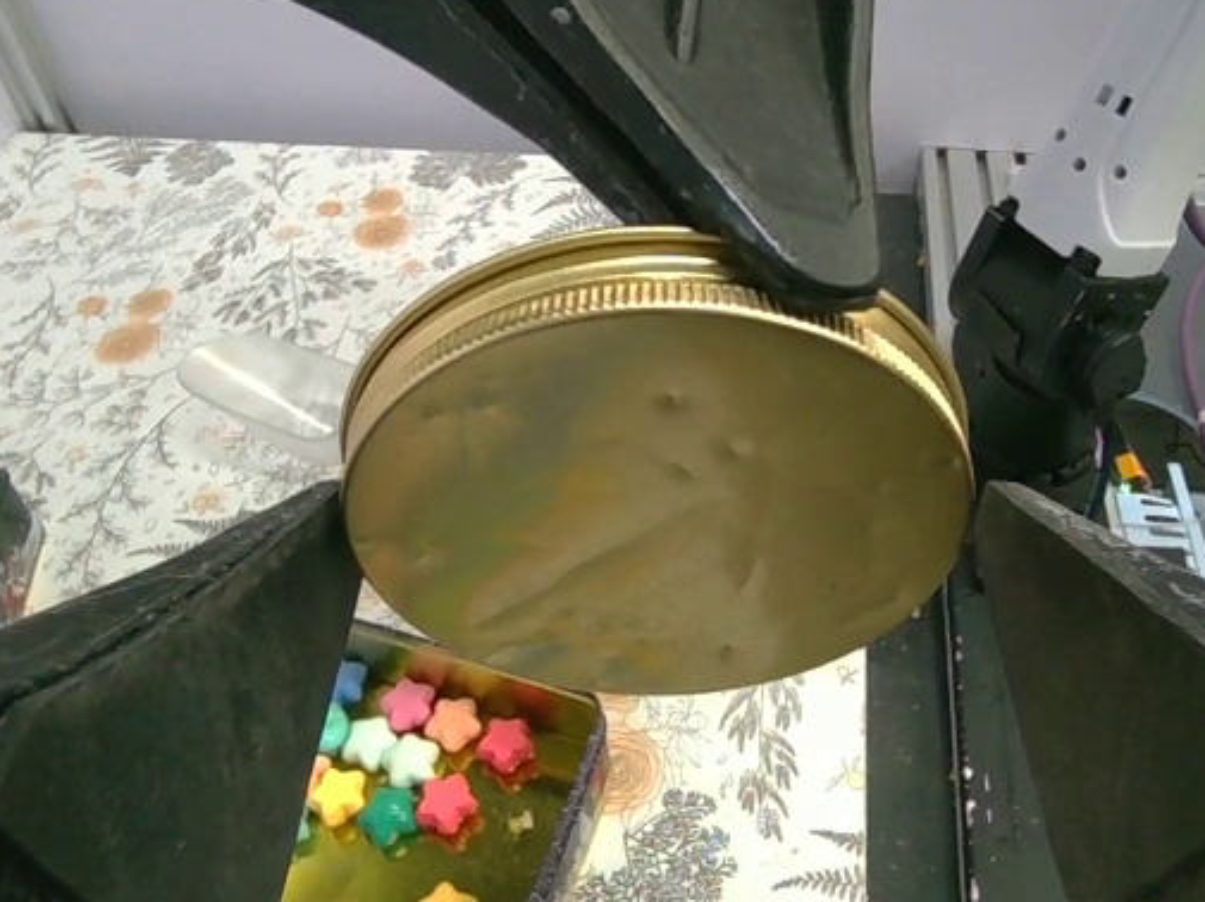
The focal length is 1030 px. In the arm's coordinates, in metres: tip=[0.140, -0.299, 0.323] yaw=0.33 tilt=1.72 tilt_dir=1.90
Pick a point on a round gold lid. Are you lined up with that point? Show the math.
Round gold lid: pixel (654, 487)
Spot straight below the gripper: (672, 507)
Error right in the picture ~ 0.000 m
Error up in the picture ~ -0.017 m
Picture right, in the arm's axes = (cos(yaw), sin(yaw)) = (cos(0.33), sin(0.33)) = (0.946, 0.324)
Picture up, in the arm's axes = (-sin(yaw), cos(yaw)) = (-0.324, 0.946)
Move = error right * picture right + error up * picture up = 0.000 * (0.946, 0.324) + (-0.017) * (-0.324, 0.946) = (0.006, -0.016) m
New position = tip + move = (0.140, -0.299) + (0.006, -0.016) = (0.146, -0.315) m
Distance to move = sqrt(0.006**2 + (-0.016)**2) = 0.017 m
Lined up (within 0.02 m)? 0.017 < 0.02, so yes
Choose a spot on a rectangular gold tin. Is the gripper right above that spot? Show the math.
Rectangular gold tin: pixel (566, 714)
Spot straight below the gripper: (672, 507)
Error right in the picture ~ -0.058 m
Error up in the picture ~ 0.129 m (measured parallel to the ground, though from here the point appears below the landing spot)
Picture right, in the arm's axes = (cos(yaw), sin(yaw)) = (cos(0.33), sin(0.33)) = (0.946, 0.324)
Picture up, in the arm's axes = (-sin(yaw), cos(yaw)) = (-0.324, 0.946)
Move = error right * picture right + error up * picture up = -0.058 * (0.946, 0.324) + 0.129 * (-0.324, 0.946) = (-0.097, 0.103) m
New position = tip + move = (0.140, -0.299) + (-0.097, 0.103) = (0.043, -0.196) m
Distance to move = sqrt((-0.097)**2 + 0.103**2) = 0.141 m
Lined up (within 0.02 m)? 0.141 >= 0.02, so no
